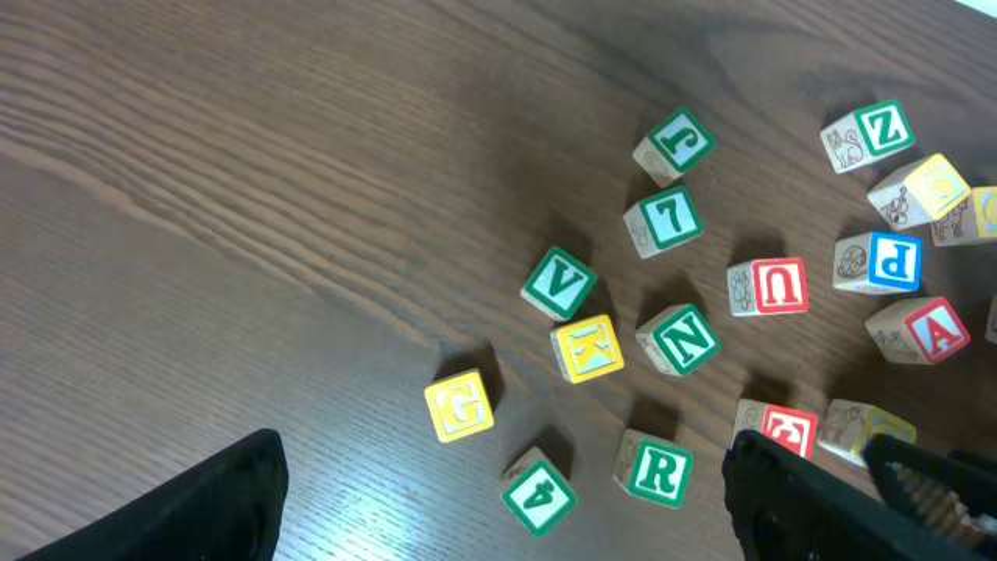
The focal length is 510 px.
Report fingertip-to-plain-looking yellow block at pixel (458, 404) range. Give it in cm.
17.3

